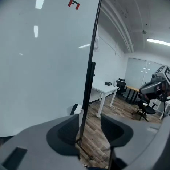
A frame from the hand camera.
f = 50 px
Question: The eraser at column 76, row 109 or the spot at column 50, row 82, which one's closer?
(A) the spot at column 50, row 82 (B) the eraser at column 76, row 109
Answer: (A)

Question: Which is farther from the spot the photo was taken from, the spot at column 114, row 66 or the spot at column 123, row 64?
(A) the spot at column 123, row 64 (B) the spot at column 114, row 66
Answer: (A)

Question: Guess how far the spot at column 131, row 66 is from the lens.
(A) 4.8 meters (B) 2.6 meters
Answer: (B)

